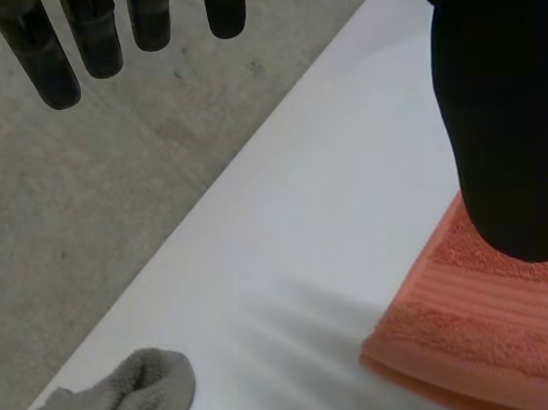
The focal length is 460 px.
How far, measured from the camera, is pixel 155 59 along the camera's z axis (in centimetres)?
66.4

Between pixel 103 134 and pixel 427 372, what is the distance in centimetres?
54.1

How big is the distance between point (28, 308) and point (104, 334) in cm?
11.2

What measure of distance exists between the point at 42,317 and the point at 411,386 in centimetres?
53.2

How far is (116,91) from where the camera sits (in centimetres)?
63.6

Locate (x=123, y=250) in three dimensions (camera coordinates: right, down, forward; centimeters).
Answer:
(-22.1, 6.6, 65.0)

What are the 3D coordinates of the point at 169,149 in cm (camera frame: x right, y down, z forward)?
(-15.9, -8.4, 68.0)

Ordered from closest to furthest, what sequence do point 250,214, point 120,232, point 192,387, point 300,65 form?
point 192,387 < point 250,214 < point 120,232 < point 300,65

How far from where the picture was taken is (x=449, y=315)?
0.251 meters

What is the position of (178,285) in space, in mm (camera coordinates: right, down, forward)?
(-111, 94, 520)

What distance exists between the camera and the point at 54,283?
1.977 feet

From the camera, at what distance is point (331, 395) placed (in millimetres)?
264

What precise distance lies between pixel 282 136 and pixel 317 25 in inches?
11.43

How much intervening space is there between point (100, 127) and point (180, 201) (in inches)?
6.33

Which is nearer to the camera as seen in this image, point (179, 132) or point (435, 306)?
point (435, 306)

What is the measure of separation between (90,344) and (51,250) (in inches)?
5.50

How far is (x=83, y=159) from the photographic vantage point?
61.7 cm

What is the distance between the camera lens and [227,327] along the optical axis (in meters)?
0.387

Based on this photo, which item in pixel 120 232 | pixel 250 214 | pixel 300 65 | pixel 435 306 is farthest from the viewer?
pixel 300 65

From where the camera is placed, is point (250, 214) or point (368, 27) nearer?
point (250, 214)

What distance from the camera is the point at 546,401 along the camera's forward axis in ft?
0.633

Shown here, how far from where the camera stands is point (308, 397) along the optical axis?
0.275 metres

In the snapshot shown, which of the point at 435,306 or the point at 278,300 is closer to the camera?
the point at 435,306
